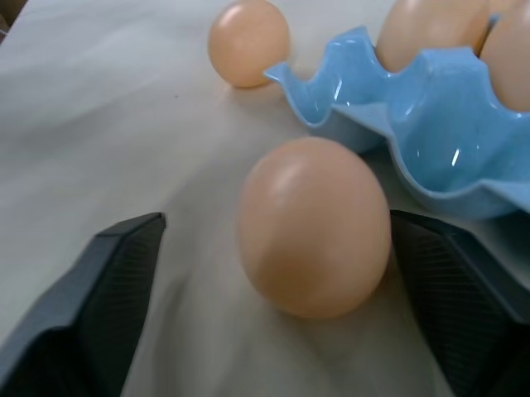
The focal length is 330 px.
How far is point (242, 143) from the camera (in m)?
0.150
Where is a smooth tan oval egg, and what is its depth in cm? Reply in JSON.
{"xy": [313, 217], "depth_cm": 7.5}
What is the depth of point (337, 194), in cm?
7.6
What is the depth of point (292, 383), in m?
0.079
